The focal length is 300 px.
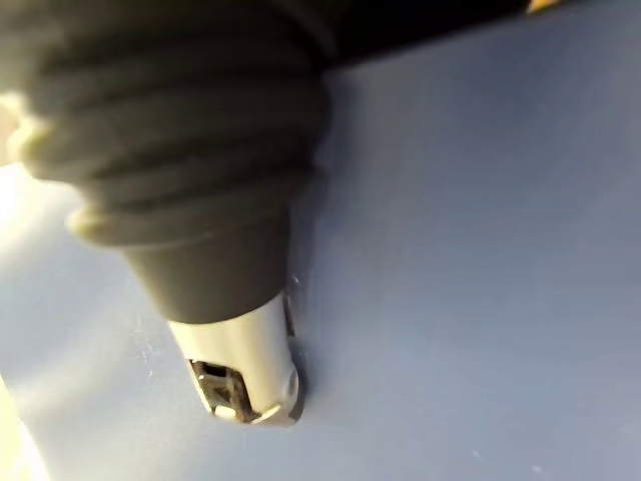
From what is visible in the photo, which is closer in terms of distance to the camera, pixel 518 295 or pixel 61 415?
pixel 518 295

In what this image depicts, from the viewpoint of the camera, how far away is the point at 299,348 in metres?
0.099

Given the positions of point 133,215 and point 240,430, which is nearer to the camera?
point 133,215

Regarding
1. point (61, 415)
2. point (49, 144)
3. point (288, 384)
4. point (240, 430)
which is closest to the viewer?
point (49, 144)

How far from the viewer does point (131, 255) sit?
0.069 m

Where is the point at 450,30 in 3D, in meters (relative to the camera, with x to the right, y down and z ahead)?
(0.037, -0.060, 0.081)

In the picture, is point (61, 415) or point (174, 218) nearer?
point (174, 218)

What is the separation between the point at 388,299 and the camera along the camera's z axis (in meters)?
0.081

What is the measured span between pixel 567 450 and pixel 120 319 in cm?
15.1

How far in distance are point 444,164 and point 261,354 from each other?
7.1cm

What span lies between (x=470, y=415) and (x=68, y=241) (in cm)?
15.7

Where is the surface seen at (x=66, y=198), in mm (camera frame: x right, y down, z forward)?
(-99, -21, 121)

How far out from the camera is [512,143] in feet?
0.209

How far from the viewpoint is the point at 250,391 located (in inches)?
3.61

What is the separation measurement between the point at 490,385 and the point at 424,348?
17 millimetres

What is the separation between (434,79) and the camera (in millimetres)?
66

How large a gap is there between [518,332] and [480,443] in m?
0.033

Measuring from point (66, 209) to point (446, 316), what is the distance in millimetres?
145

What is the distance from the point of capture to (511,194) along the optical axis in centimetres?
6.7

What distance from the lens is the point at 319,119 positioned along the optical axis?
70mm

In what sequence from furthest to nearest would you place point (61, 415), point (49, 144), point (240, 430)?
1. point (61, 415)
2. point (240, 430)
3. point (49, 144)

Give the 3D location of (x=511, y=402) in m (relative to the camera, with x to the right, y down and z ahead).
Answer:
(0.049, 0.037, 0.073)

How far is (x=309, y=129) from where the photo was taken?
69 mm
